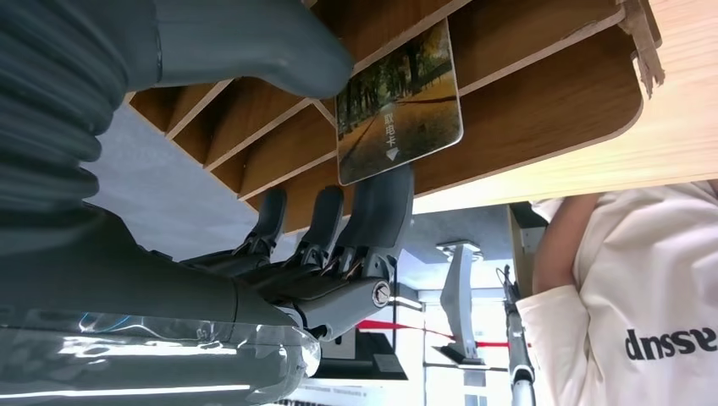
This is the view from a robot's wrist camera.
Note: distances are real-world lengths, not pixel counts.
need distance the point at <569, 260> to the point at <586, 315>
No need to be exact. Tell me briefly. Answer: approx 114 millimeters
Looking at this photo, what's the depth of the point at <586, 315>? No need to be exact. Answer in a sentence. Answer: It's 706 millimeters away.
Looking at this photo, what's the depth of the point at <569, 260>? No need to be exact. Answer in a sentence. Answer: That's 755 millimeters.
